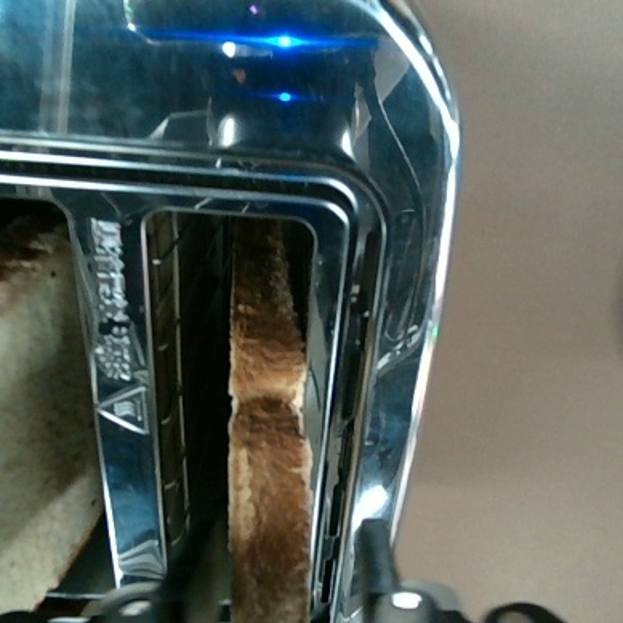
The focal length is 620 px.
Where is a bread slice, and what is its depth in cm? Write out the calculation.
Location: (271, 455)
Edge pixels: (229, 458), (311, 458)
Size in the image = 311 - 229 = 82 px
Physical size: about 1.7 cm
Depth = focal length * physical size / size in the image = 620 * 1.7 / 82 = 12.9 cm
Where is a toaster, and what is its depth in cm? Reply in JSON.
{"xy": [160, 87], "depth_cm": 11.4}
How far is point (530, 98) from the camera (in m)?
0.29
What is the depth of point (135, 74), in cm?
11.3
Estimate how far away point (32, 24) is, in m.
0.11
